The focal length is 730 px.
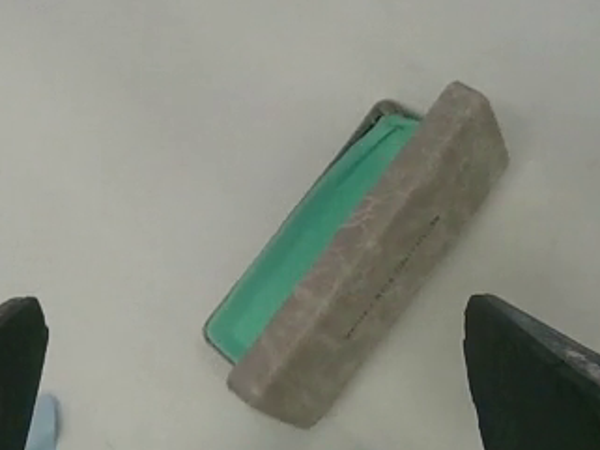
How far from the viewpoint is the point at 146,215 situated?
44.0 centimetres

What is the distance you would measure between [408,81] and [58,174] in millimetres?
236

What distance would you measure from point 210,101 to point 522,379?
14.32 inches

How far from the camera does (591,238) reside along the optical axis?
1.130 ft

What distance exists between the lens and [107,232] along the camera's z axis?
0.446m

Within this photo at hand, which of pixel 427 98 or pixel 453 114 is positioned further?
pixel 427 98

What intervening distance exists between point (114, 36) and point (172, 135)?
0.347ft

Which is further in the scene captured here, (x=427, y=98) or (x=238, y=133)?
(x=238, y=133)

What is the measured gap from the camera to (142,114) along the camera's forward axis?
471 millimetres

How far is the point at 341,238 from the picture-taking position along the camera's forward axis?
0.298m

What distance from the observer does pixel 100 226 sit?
45.0cm

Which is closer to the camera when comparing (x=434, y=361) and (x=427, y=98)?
(x=434, y=361)

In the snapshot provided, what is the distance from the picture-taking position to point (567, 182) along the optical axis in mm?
358

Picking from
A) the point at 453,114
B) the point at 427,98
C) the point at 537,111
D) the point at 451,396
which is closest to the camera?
the point at 453,114

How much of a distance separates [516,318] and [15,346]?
0.290 feet

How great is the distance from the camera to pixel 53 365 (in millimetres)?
425

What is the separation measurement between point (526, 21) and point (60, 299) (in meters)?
0.313

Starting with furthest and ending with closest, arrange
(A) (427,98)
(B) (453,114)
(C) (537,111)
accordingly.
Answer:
(A) (427,98)
(C) (537,111)
(B) (453,114)

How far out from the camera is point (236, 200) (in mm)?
421

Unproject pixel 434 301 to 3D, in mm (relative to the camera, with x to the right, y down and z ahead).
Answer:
(65, 37, 359)

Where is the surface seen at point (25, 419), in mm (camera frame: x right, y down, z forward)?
(-52, 36, 134)

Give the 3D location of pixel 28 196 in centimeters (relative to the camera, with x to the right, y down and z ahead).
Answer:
(-18.2, -1.9, 48.0)

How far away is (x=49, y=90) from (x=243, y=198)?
7.51 inches
